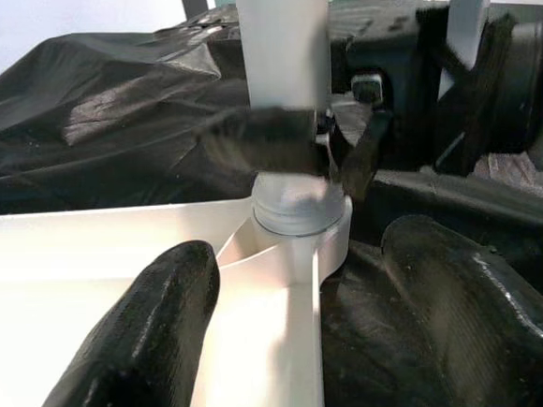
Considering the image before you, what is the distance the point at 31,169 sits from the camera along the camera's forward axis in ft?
0.914

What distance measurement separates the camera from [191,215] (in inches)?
7.95

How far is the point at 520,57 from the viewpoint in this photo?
0.385ft

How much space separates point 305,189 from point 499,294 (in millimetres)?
109

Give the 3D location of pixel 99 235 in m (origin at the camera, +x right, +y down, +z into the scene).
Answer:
(-0.093, 0.017, 0.207)

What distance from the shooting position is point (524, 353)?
5.7cm

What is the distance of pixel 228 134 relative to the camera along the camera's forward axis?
140 mm

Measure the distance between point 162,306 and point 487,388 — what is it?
5.7cm

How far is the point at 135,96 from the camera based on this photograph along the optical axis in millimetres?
348

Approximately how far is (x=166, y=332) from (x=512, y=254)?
0.627 feet

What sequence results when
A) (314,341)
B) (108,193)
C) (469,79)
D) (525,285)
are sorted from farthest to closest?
1. (108,193)
2. (314,341)
3. (469,79)
4. (525,285)

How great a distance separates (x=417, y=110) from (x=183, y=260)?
0.095 metres

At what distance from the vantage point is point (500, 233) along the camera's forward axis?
0.666 ft

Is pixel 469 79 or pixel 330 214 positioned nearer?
pixel 469 79

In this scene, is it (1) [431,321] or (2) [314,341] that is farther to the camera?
(2) [314,341]

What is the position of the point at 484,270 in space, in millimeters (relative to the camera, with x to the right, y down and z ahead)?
(38, 12, 69)

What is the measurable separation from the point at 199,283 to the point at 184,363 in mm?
17

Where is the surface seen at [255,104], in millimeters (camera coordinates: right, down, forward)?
(-7, -40, 156)

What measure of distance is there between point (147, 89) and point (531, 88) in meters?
0.320

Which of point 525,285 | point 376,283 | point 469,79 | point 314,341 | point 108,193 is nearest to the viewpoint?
point 525,285

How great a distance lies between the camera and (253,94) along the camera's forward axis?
0.154 m

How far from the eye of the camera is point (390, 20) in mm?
135

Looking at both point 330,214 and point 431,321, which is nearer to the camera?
point 431,321
